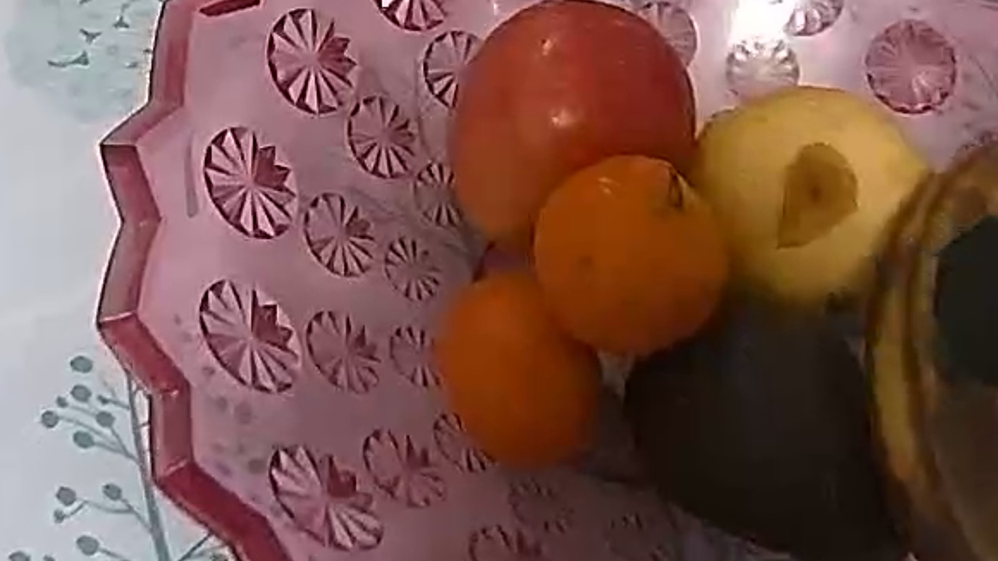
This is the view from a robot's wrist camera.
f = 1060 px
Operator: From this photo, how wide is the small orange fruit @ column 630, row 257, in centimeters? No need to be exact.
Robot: About 4 centimeters.
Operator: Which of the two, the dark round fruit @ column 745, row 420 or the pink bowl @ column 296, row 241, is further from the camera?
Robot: The pink bowl.
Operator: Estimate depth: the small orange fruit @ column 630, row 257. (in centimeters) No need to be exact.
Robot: About 22 centimeters.
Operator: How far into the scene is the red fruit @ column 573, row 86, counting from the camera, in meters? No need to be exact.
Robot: About 0.25 meters.
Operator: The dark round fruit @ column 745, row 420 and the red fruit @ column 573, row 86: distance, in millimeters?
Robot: About 90 millimeters.
